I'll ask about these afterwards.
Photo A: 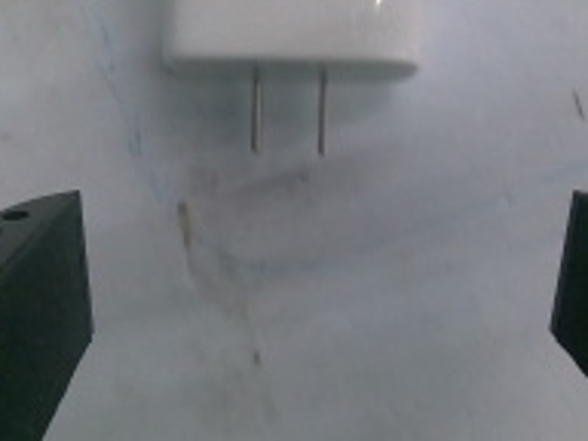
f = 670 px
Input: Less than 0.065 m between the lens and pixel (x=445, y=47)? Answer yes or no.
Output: No.
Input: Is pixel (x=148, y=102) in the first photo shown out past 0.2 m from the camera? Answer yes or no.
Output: No.
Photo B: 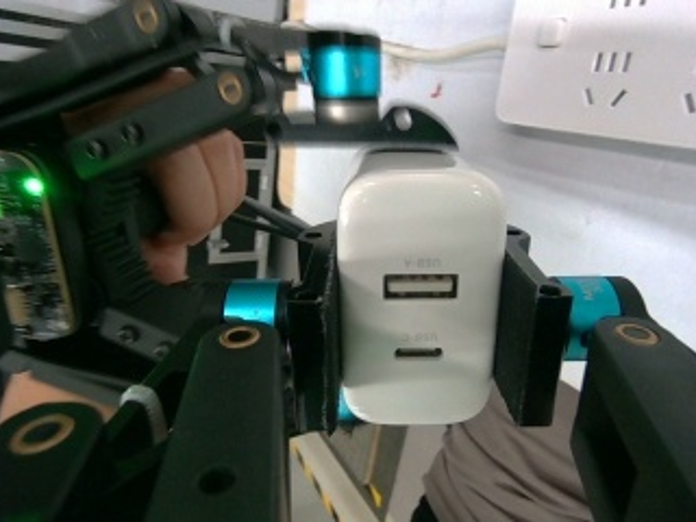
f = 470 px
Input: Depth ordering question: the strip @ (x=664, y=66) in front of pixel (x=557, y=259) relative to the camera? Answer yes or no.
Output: Yes.
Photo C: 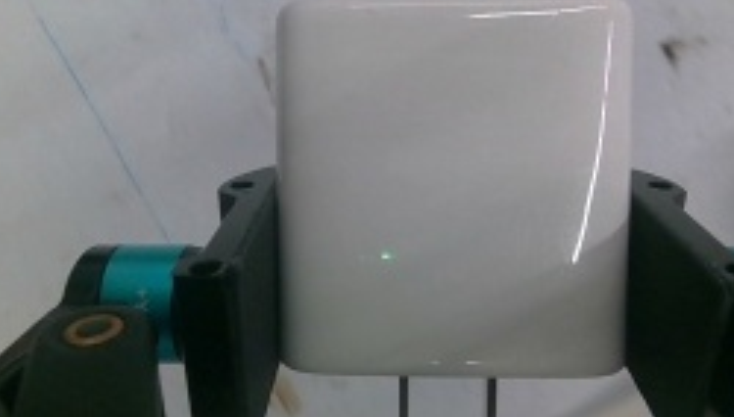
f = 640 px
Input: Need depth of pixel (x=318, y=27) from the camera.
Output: Approx. 0.092 m.
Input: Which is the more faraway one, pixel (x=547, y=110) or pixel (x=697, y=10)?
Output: Pixel (x=697, y=10).
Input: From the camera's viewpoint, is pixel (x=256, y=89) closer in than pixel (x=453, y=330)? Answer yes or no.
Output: No.
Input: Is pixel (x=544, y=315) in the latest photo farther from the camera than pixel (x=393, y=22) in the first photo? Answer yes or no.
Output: No.
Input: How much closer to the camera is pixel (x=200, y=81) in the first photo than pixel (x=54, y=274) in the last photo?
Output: 0.082 m.
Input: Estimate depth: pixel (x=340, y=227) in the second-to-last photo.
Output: Approx. 0.092 m.
